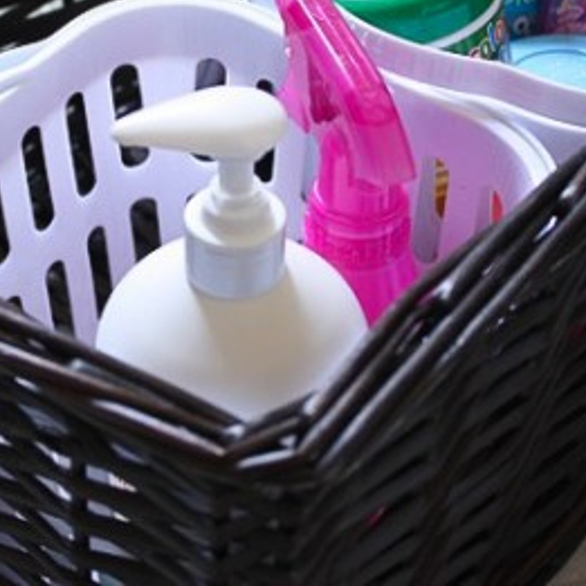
At what distance from the camera does point x=364, y=3 appear?
[a] 47 centimetres
[b] 71 centimetres
[c] 107 centimetres

[c] 107 centimetres

Tell me the distance from the viewpoint to the white plastic slotted caddy at x=113, y=187.
[a] 79 centimetres
[b] 114 centimetres
[c] 38 centimetres
[d] 55 centimetres

[b] 114 centimetres

Range to the pink spray bottle at x=346, y=144?
[a] 100 centimetres
[b] 53 centimetres
[c] 28 centimetres
[d] 191 centimetres

[a] 100 centimetres

Which of point x=32, y=245 and point x=268, y=288 is the camera farther from?
[a] point x=32, y=245
[b] point x=268, y=288

[a] point x=32, y=245

So how far away from us is the white soap dispenser in this picture?
[a] 43 centimetres
[b] 93 centimetres

[b] 93 centimetres

Say the depth of point x=573, y=189.
[a] 195 centimetres
[b] 93 centimetres
[c] 21 centimetres
[d] 44 centimetres

[b] 93 centimetres

Can you estimate how far the white plastic slotted caddy at x=113, y=187 is from the pink spray bottle at x=346, y=144?
[a] 16 centimetres
[b] 52 centimetres
[c] 29 centimetres

[a] 16 centimetres

